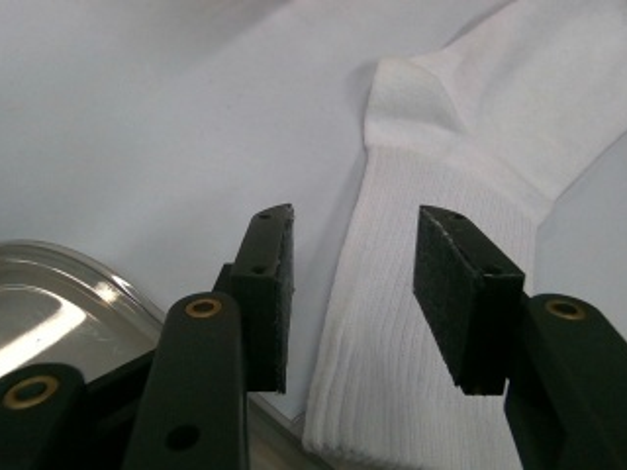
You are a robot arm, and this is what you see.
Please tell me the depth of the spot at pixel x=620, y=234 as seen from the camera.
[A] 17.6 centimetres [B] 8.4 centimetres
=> A
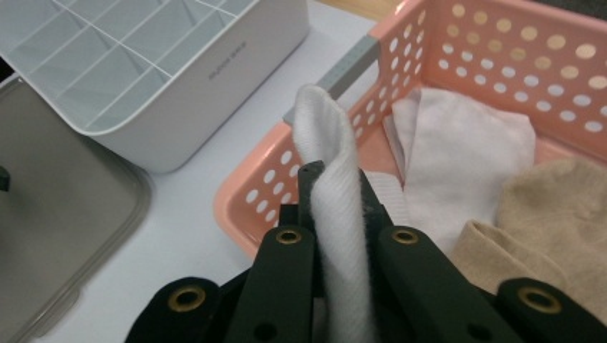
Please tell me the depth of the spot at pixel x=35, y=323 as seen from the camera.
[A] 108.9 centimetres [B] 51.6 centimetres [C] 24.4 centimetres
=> C
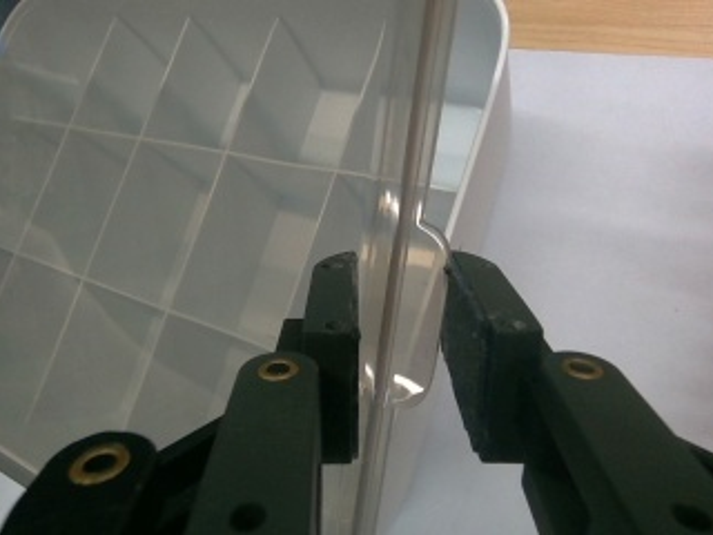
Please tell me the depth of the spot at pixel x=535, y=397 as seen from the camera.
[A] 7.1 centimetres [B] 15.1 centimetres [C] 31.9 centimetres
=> A
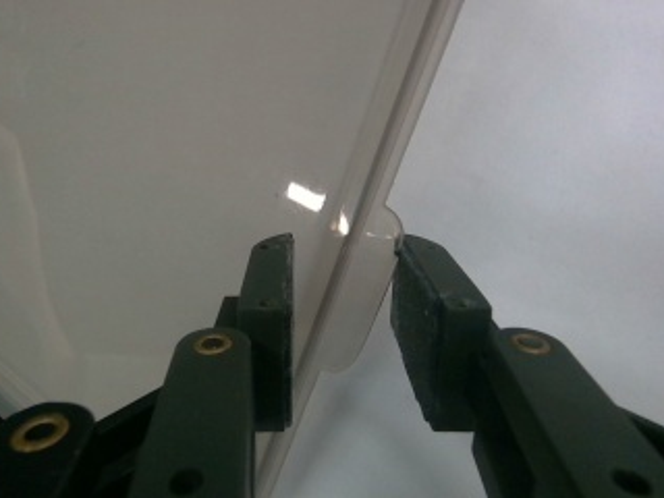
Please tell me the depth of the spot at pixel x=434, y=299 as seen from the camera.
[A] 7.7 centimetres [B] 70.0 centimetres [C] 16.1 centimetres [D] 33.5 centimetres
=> A
